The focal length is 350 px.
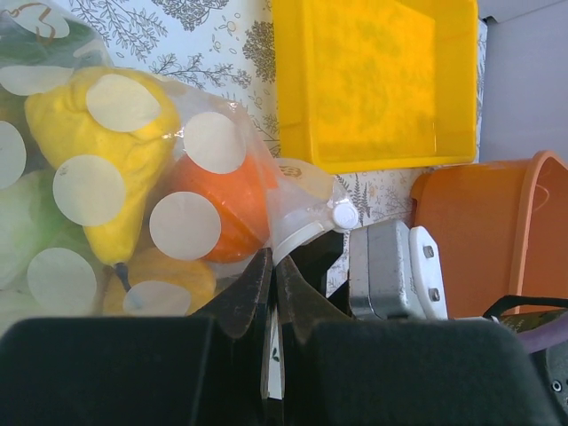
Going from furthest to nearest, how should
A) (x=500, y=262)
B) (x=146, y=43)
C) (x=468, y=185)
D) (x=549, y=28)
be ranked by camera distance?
(x=549, y=28), (x=468, y=185), (x=500, y=262), (x=146, y=43)

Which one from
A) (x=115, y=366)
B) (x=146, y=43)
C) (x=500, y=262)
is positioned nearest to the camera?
(x=115, y=366)

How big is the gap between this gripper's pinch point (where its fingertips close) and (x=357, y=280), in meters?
0.037

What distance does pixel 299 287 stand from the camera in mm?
99

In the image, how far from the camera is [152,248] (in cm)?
14.9

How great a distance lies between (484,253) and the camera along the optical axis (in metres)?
0.440

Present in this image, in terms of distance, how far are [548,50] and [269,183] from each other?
31.18 inches

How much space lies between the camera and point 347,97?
43.3 cm

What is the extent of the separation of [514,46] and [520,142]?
0.656ft

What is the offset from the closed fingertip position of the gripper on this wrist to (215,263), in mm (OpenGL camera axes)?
(-26, -3, -6)

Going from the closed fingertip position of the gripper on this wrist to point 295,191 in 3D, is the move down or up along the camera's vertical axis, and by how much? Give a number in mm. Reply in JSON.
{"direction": "up", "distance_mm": 30}

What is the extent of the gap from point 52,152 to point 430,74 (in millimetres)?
575

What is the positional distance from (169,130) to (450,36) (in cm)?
56.4

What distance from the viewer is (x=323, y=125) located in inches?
16.13

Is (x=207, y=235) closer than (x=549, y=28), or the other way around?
(x=207, y=235)

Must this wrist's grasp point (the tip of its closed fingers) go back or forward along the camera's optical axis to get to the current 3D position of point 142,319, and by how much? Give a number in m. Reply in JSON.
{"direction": "back", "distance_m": 0.116}

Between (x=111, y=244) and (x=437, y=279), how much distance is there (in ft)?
0.457

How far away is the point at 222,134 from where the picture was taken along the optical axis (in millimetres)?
163

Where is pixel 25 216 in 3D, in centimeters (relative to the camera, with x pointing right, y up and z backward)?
(-10.7, 0.0, -14.6)

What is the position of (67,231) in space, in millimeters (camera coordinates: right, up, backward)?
(-87, -6, -144)

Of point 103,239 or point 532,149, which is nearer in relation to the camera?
point 103,239

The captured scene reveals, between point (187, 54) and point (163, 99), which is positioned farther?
point (187, 54)

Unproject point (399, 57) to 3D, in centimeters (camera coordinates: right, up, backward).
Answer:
(17.8, 23.0, -49.9)

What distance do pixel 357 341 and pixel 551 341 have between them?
167 mm

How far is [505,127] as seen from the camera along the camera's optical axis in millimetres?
721

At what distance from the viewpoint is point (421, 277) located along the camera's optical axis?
138 millimetres

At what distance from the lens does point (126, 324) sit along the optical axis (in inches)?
1.31
